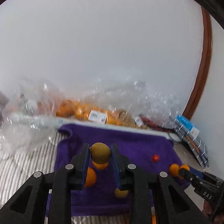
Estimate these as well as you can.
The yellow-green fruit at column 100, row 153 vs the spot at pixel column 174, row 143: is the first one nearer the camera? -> Yes
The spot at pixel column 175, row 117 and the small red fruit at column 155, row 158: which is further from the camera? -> The spot at pixel column 175, row 117
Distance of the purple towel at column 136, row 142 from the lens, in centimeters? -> 31.7 centimeters
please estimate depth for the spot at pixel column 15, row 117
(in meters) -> 0.160 meters
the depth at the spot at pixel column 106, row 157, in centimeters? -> 10.8 centimeters
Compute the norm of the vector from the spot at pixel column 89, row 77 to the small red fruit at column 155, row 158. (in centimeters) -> 35.6 centimeters
